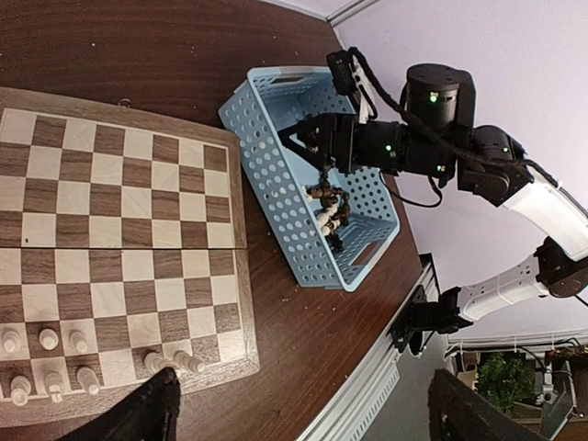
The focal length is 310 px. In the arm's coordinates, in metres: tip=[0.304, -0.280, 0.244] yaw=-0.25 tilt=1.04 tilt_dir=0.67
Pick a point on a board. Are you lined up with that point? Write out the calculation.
Board: at (123, 252)
Going straight down, the gripper lands at: (133, 342)
Offset right in the picture ≈ -0.019 m
Offset up in the picture ≈ 0.079 m
Picture right, in the arm's axes = (cos(yaw), sin(yaw)) = (cos(-0.25), sin(-0.25)) = (0.969, -0.247)
Picture up, in the arm's axes = (-sin(yaw), cos(yaw)) = (0.247, 0.969)
Move = offset right × picture right + offset up × picture up = -0.019 × (0.969, -0.247) + 0.079 × (0.247, 0.969) = (0.001, 0.081) m
Goal = tip + move = (0.304, -0.280) + (0.001, 0.081) = (0.305, -0.199) m
Distance to move = √(0.001² + 0.081²) = 0.081 m
Lined up (within 0.02 m)? 0.081 ≥ 0.02, so no
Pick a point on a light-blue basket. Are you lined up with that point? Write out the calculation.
Light-blue basket: at (277, 96)
Going straight down, the gripper lands at: (133, 342)
Offset right in the picture ≈ 0.152 m
Offset up in the picture ≈ 0.364 m
Picture right, in the arm's axes = (cos(yaw), sin(yaw)) = (cos(-0.25), sin(-0.25)) = (0.969, -0.247)
Picture up, in the arm's axes = (-sin(yaw), cos(yaw)) = (0.247, 0.969)
Move = offset right × picture right + offset up × picture up = 0.152 × (0.969, -0.247) + 0.364 × (0.247, 0.969) = (0.237, 0.315) m
Goal = tip + move = (0.304, -0.280) + (0.237, 0.315) = (0.541, 0.035) m
Distance to move = √(0.237² + 0.315²) = 0.394 m
Lined up (within 0.02 m)? 0.394 ≥ 0.02, so no
